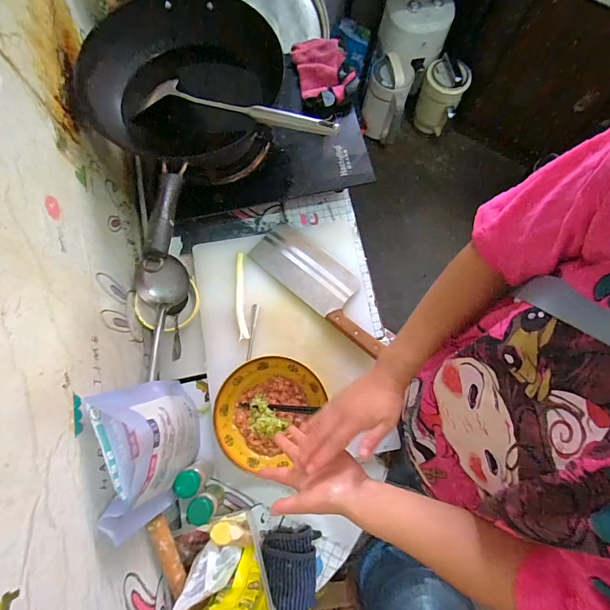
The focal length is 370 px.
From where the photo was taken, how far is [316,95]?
0.695 m

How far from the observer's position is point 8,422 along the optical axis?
323 millimetres

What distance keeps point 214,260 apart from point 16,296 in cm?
39.2

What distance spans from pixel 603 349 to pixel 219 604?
53.4 cm

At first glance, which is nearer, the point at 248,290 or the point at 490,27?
the point at 248,290

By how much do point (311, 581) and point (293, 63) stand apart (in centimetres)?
93.7

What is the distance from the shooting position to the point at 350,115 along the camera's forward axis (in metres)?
0.722

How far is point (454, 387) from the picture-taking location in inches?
16.08

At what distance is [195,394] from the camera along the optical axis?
0.680 m

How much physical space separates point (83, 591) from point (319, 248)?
59.5 centimetres

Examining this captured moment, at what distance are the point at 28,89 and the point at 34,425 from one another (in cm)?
40.5

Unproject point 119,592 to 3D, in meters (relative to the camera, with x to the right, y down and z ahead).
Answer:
(-0.220, 0.342, 0.440)

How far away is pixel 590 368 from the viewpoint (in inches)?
10.24

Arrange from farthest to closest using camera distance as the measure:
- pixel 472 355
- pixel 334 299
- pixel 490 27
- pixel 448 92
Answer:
pixel 448 92, pixel 490 27, pixel 334 299, pixel 472 355

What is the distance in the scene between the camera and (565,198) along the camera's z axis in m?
0.304

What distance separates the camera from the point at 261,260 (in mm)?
722

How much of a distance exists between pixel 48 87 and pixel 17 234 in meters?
0.259

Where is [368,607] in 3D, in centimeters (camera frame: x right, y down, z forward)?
(17.0, 81.4, 99.6)

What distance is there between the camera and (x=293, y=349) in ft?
2.259

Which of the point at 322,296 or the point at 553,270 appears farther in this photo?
the point at 322,296

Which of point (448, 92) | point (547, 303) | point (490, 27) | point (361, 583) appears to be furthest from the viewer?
point (448, 92)

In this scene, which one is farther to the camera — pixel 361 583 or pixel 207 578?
pixel 361 583

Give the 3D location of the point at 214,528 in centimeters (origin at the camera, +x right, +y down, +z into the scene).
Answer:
(-13.5, 33.4, 55.3)
